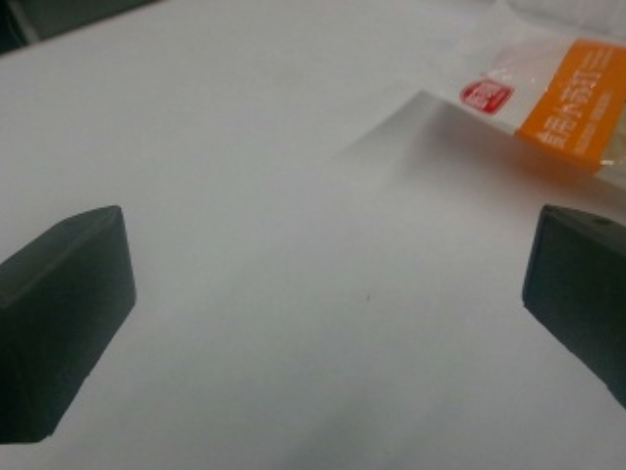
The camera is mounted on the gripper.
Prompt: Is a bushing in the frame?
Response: No

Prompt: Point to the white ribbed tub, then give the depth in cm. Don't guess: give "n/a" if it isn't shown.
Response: n/a

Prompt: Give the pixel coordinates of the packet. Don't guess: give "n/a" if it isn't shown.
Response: <607, 108>

